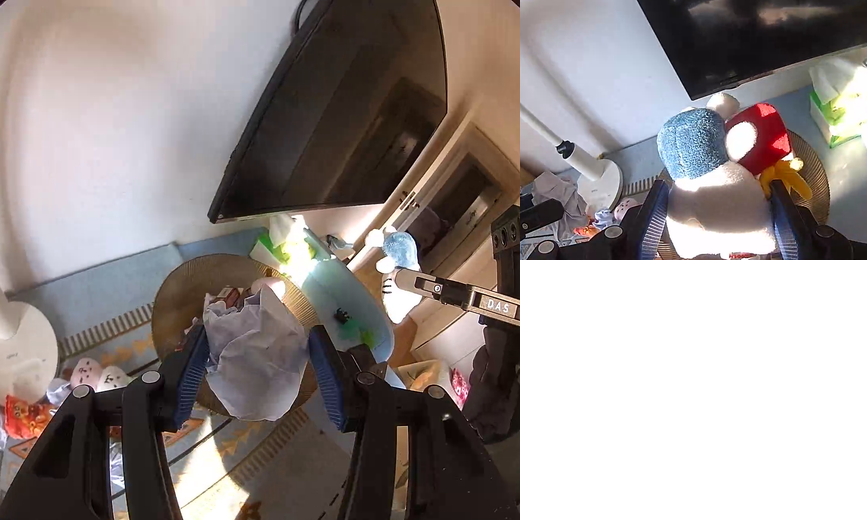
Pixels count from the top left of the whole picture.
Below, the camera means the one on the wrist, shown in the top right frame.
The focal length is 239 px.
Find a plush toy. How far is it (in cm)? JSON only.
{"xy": [713, 198], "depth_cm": 10.6}
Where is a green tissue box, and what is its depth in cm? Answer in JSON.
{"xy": [848, 110], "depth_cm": 34.6}
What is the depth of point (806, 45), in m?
0.29
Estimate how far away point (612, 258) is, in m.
0.06
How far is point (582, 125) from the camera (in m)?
0.47
